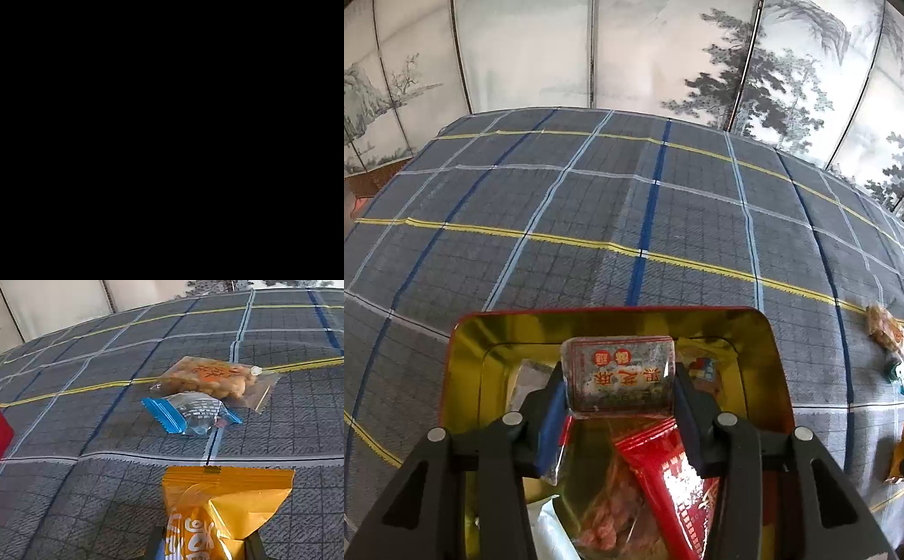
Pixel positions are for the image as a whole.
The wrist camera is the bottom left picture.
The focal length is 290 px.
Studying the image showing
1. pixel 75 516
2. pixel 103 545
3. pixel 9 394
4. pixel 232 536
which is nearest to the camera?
pixel 232 536

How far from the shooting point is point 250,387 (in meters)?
0.208

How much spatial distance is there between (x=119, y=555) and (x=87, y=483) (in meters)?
0.067

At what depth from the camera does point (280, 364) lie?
0.797 ft

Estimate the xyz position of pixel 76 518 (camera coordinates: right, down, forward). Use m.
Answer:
(-0.062, 0.060, 0.167)

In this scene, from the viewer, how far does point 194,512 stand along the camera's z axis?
107 millimetres

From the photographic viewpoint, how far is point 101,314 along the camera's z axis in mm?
1132

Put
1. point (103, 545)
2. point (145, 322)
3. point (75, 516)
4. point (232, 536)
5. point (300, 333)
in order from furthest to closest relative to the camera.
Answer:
point (145, 322)
point (300, 333)
point (75, 516)
point (103, 545)
point (232, 536)

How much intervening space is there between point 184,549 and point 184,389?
0.152 m

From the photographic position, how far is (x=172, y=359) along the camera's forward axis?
0.313m

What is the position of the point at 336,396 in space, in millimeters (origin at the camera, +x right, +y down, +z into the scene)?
(124, -22, 192)

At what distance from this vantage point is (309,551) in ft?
0.362

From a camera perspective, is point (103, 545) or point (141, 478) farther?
point (141, 478)

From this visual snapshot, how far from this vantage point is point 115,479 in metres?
0.185

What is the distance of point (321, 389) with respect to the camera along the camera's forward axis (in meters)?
0.204

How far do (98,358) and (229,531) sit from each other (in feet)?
1.113

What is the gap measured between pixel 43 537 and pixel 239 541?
12.9 cm

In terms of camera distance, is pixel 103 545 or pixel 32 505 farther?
pixel 32 505

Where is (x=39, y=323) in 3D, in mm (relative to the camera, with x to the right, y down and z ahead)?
(-616, -460, 1176)

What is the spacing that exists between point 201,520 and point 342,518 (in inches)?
2.93

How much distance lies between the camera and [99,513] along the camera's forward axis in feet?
0.543

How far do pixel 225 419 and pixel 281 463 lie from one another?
0.057m

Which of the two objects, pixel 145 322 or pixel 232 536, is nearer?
pixel 232 536
